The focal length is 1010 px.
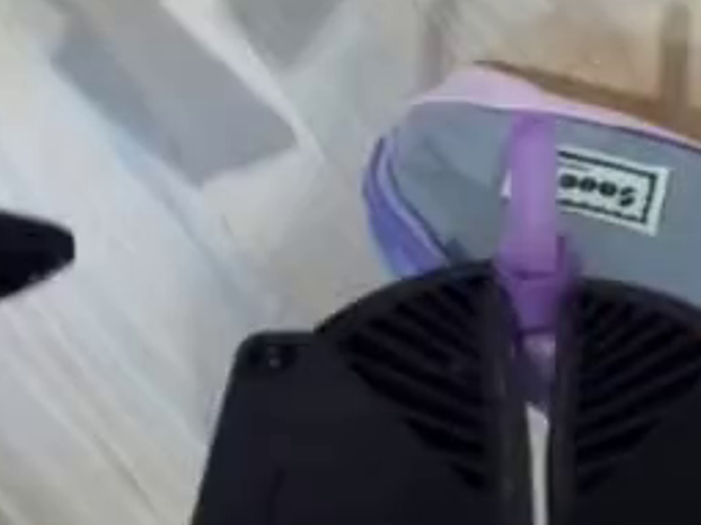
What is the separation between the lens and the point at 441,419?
0.157m

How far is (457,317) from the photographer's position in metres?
0.174

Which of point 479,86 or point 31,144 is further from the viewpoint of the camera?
point 31,144

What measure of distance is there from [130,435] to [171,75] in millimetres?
150

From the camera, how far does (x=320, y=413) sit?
157mm

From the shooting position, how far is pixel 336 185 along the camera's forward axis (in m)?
0.334

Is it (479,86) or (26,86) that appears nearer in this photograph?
(479,86)

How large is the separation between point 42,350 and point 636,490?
32.4 centimetres

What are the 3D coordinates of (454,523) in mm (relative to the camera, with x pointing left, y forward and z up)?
(-14, 131, -34)

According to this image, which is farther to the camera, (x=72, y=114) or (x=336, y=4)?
(x=72, y=114)

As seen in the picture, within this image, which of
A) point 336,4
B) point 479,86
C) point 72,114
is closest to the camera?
point 479,86

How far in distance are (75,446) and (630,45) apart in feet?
0.904

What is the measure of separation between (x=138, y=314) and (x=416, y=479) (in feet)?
0.862

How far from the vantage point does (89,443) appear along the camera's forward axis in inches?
16.75

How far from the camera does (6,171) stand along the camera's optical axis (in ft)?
1.263

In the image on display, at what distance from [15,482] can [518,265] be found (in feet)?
1.078

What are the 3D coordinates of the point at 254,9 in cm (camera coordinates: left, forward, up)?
(2.9, 32.0, 7.9)

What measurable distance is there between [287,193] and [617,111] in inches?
4.54

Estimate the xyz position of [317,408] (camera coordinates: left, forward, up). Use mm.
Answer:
(5, 158, -22)

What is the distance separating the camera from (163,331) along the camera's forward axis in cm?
38.7

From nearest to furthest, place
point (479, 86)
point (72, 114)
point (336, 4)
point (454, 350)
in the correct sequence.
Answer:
point (454, 350), point (479, 86), point (336, 4), point (72, 114)

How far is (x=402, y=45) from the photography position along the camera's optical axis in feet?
1.000

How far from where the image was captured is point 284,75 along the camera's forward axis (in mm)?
325
